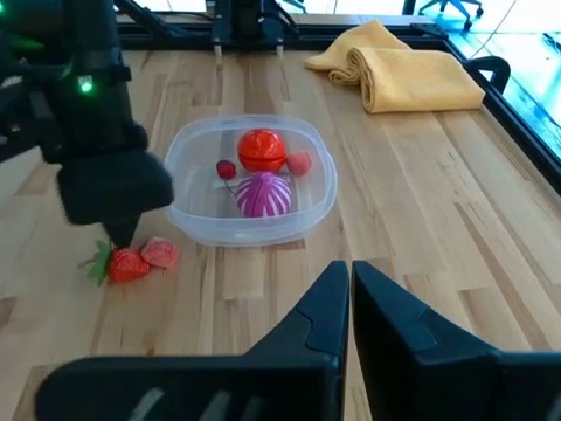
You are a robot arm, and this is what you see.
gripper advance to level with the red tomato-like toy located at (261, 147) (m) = 0.323
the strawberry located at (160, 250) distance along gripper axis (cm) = 21.9
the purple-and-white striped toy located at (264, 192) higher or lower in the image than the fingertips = higher
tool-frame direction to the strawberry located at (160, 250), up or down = down
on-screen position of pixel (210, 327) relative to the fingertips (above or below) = below
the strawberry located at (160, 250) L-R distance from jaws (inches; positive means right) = -6.1
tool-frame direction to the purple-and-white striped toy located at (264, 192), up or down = down
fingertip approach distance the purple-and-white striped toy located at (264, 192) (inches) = 10.8
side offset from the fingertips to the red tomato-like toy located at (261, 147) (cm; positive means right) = -7.3
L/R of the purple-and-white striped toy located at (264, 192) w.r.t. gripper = left
